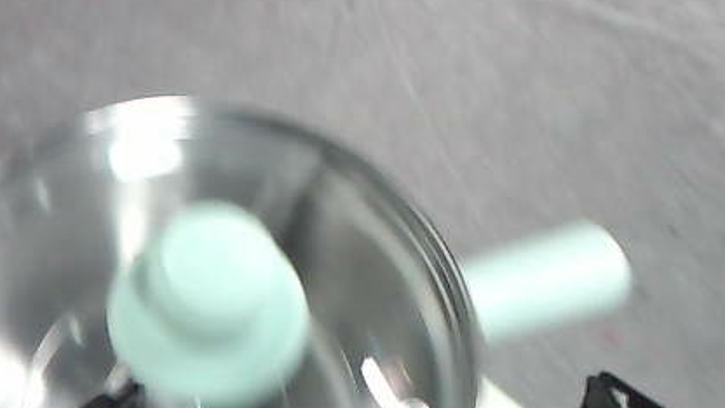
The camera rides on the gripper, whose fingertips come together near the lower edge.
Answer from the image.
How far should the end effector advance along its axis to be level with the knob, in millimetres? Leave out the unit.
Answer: 58
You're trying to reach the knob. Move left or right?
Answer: left
